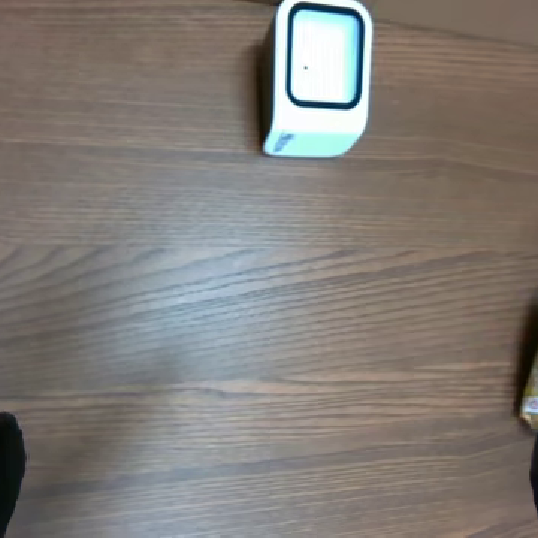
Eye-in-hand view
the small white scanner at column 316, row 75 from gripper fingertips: 39 centimetres
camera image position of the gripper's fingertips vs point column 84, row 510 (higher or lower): higher
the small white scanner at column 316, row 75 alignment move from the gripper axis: 4 centimetres right, 4 centimetres up
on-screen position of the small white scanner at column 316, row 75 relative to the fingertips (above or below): above
